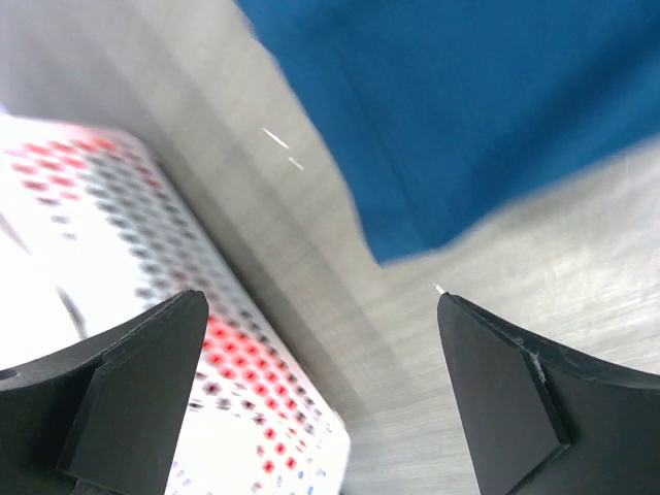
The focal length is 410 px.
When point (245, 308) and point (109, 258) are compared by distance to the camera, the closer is point (109, 258).
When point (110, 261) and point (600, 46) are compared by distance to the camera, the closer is point (600, 46).
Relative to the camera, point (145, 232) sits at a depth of 23.8 cm.
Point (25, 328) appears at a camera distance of 24.8 cm.
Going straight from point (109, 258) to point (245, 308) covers 9.0 cm.
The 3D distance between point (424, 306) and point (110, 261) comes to 16.8 cm.
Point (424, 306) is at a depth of 21.9 cm.
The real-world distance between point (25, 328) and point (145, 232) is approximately 10.0 cm.
